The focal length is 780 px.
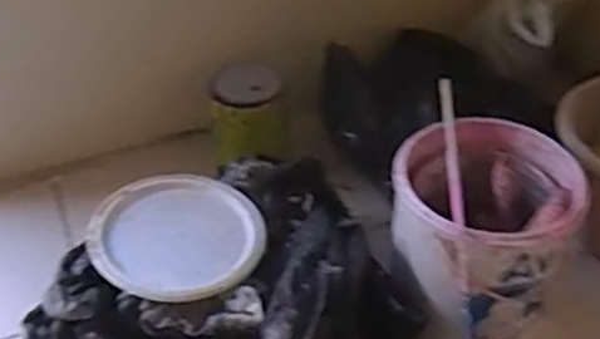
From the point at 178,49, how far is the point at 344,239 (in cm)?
53.6

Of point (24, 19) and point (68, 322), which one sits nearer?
point (68, 322)

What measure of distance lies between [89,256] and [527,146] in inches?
18.38

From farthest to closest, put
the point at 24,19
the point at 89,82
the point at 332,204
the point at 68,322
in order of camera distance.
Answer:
1. the point at 89,82
2. the point at 24,19
3. the point at 332,204
4. the point at 68,322

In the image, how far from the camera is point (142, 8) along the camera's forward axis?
3.575ft

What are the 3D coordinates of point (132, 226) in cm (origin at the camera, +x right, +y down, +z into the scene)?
(-17.4, 5.9, 79.9)

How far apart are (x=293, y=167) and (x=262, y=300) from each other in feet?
0.583

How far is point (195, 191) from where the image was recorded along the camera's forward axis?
32.91 inches

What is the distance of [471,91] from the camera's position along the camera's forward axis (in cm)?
106.9

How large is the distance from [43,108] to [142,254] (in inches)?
16.54

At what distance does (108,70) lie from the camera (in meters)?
1.128

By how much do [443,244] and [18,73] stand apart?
2.076ft

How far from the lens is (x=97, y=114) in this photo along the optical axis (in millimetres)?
1164

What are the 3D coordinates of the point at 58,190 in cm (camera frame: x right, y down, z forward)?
(-32.5, 2.8, 103.5)

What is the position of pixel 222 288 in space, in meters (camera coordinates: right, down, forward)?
(-0.075, 0.115, 0.749)

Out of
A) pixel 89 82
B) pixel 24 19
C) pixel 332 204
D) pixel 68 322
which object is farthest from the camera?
pixel 89 82

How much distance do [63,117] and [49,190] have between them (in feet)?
0.469

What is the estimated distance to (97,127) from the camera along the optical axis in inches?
46.42

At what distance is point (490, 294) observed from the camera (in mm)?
750

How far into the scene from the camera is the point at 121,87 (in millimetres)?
1161

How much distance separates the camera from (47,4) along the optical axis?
0.989m

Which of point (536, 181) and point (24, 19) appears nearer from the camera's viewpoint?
point (536, 181)
